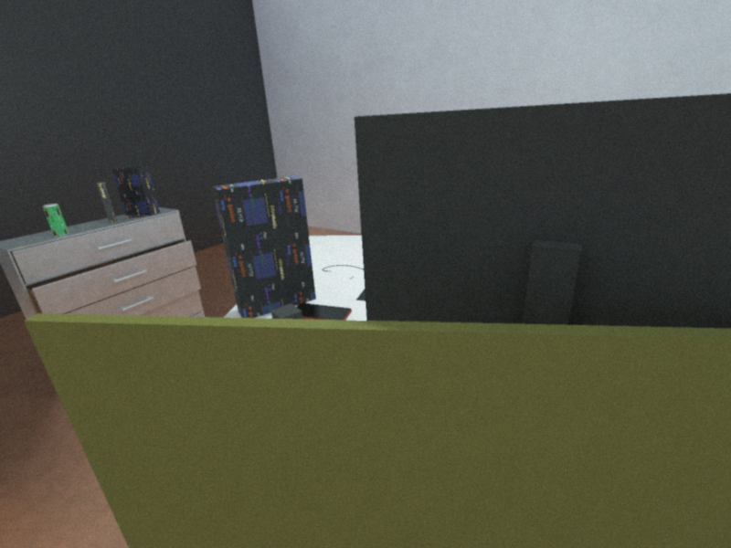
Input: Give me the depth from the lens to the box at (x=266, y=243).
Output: 887 mm
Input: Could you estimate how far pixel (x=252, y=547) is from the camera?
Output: 602 mm
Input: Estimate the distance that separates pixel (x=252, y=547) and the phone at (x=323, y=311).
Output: 478 mm
